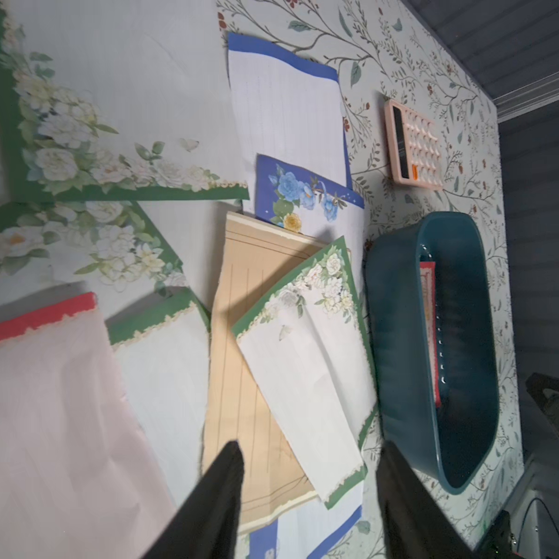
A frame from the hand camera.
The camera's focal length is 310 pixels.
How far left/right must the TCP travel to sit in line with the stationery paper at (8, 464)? Should be 12.6cm to the left.
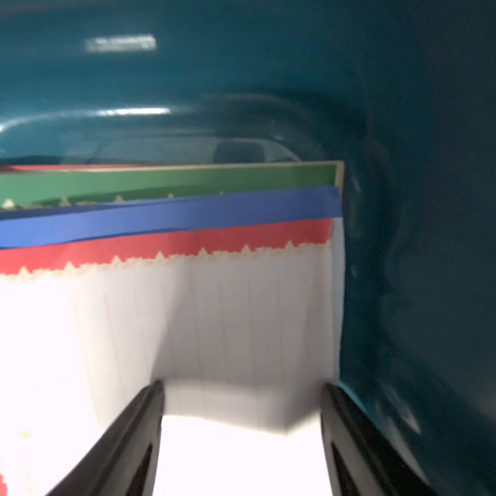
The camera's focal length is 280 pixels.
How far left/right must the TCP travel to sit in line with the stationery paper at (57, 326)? Should be 6.0cm to the left.
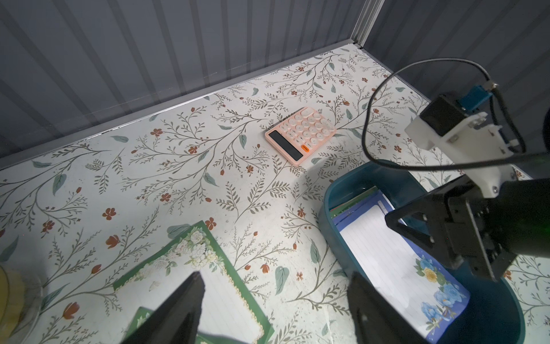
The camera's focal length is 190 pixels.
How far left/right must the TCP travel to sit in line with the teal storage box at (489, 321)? Should be 27.0cm to the right.
